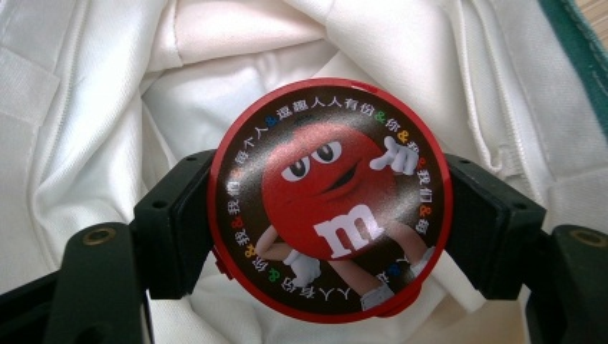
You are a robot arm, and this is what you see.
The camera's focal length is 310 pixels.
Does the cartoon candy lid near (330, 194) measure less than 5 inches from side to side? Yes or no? Yes.
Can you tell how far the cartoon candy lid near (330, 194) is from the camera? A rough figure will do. Approx. 3 inches.
